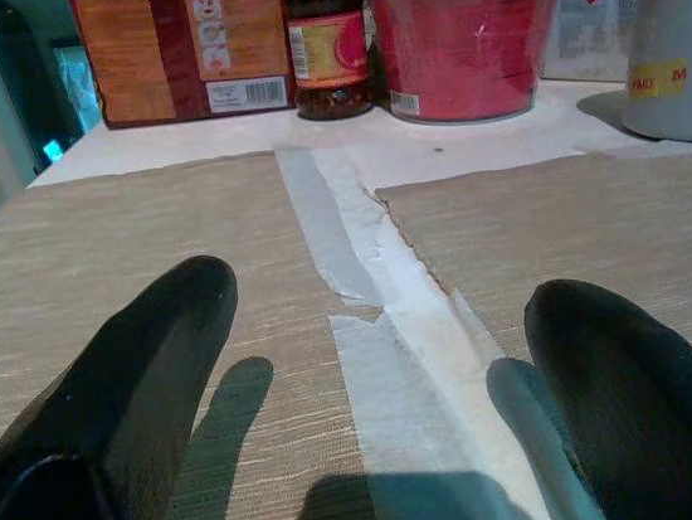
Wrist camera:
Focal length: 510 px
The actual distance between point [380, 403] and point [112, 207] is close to 0.206 m.
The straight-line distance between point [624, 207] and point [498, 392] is 0.122 m.
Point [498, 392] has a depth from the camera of 0.130 m.
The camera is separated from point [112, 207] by 0.272 m.
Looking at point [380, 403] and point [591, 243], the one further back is point [591, 243].
